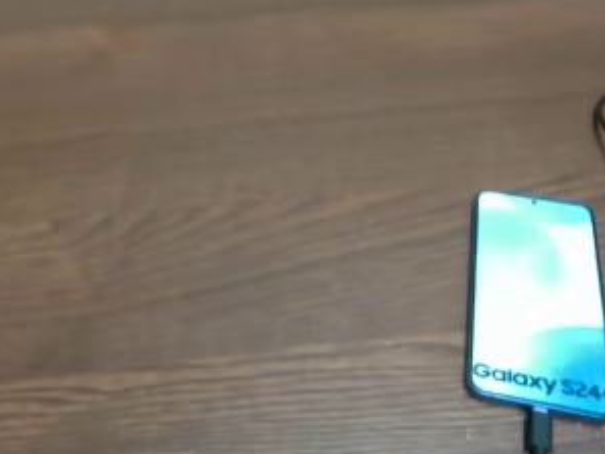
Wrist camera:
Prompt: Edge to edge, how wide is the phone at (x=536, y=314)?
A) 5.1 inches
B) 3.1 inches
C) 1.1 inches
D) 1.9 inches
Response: B

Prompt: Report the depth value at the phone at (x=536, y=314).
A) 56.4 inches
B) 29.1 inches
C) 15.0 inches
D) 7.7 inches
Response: C

